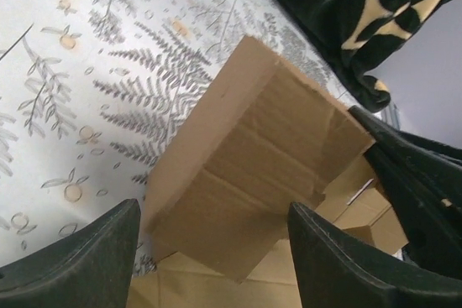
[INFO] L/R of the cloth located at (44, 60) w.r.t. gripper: Left
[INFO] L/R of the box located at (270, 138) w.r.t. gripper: Right
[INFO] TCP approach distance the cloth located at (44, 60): 7.5 cm
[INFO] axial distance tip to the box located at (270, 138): 1.9 cm
